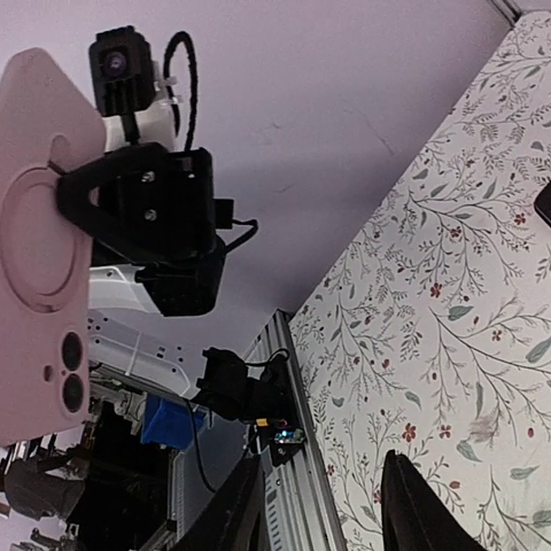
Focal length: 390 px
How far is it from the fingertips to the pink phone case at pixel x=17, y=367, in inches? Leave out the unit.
4.2
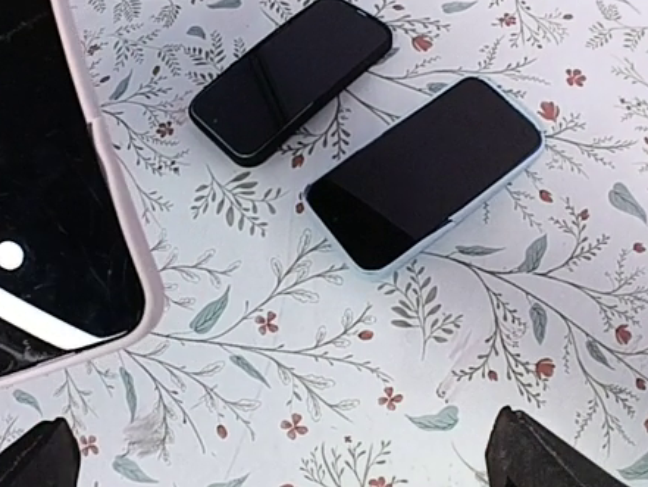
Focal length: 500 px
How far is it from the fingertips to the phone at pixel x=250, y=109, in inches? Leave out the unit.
10.7
